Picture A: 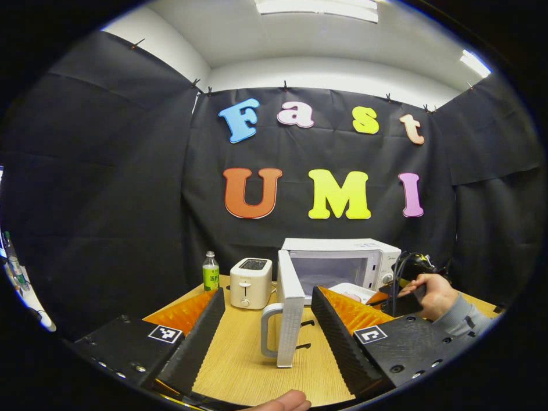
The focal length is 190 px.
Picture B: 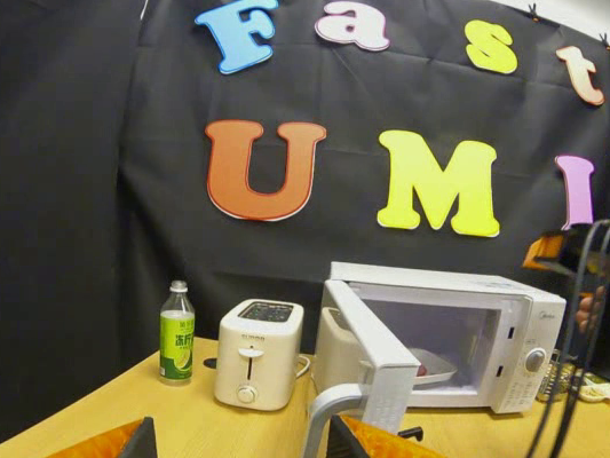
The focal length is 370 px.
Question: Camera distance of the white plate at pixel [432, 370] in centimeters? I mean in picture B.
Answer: Around 58.7cm

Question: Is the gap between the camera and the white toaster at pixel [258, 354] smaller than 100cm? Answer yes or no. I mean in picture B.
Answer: Yes

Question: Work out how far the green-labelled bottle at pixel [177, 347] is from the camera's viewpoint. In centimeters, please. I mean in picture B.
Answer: Around 52.9cm

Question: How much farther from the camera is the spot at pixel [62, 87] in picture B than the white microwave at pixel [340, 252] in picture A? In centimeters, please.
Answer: 14.6cm

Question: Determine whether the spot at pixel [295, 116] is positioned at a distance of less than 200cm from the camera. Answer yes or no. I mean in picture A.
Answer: Yes

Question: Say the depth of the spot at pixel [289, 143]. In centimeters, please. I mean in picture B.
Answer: Around 92.3cm

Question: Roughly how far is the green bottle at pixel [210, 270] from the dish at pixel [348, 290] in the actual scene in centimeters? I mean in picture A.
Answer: Around 45.5cm

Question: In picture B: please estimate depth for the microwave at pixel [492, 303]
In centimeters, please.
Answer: Around 49.9cm

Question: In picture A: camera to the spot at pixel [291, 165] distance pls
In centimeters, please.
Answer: Around 97.2cm

